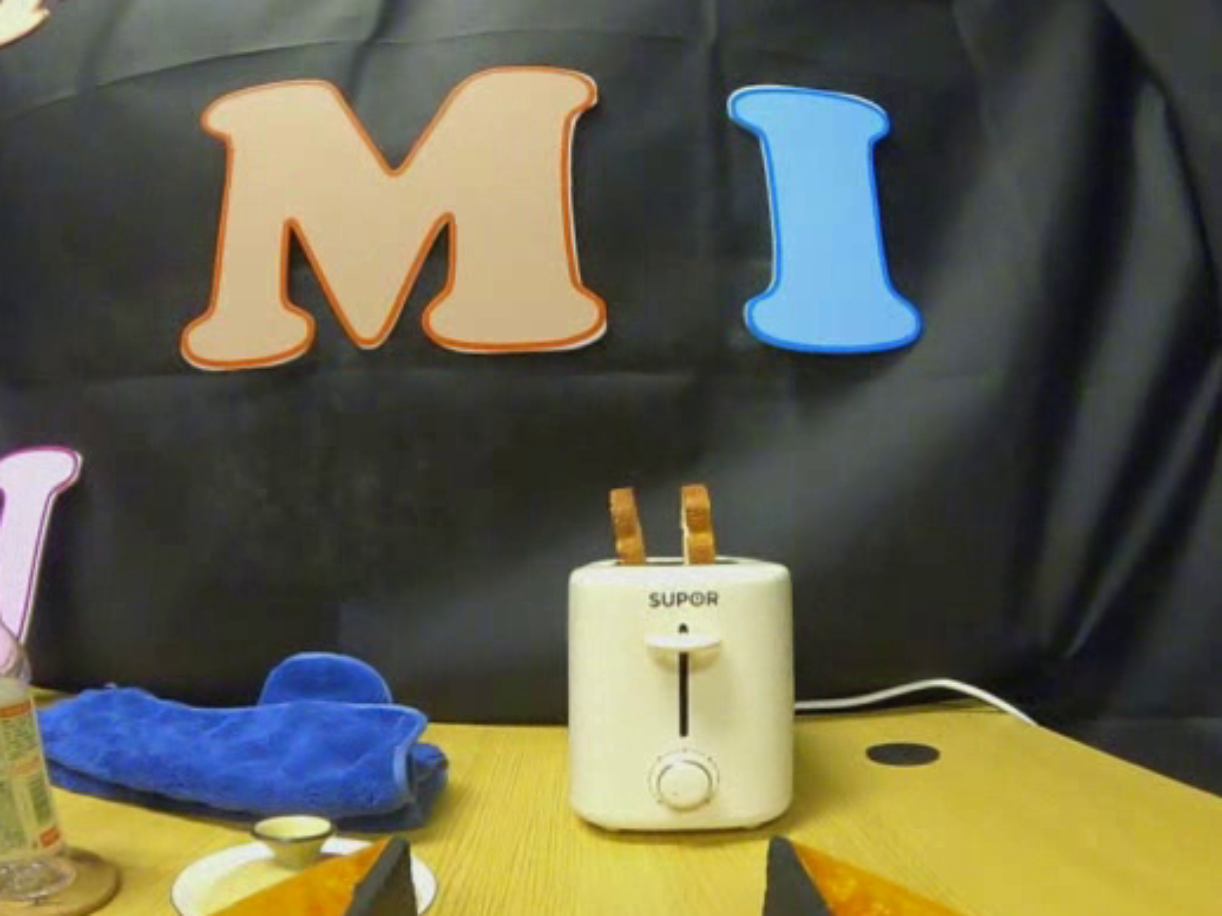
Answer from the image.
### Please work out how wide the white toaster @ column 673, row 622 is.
12.3cm

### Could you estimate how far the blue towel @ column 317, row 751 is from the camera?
41.8cm

